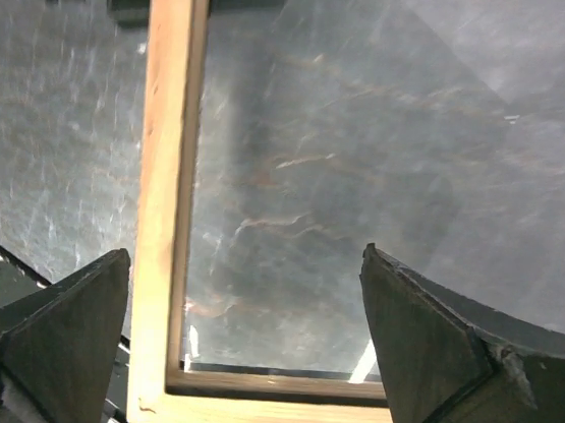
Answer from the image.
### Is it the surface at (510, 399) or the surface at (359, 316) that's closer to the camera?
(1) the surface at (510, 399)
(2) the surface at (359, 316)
1

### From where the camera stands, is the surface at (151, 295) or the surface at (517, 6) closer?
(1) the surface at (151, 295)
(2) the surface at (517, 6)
1

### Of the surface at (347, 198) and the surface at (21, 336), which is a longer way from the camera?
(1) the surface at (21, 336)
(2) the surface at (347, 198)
2

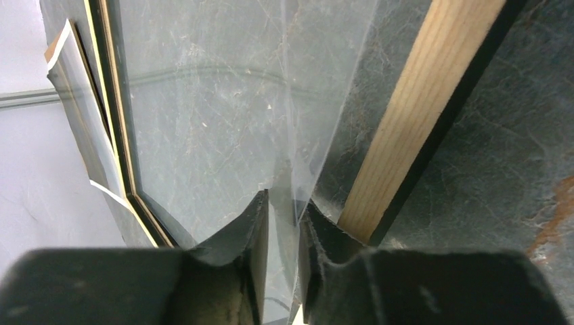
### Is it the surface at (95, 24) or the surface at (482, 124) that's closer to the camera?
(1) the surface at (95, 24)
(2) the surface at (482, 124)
2

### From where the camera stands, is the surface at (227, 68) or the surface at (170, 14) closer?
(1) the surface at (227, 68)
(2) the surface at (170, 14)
1

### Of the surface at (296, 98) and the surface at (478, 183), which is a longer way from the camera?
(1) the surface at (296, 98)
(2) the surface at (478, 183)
1

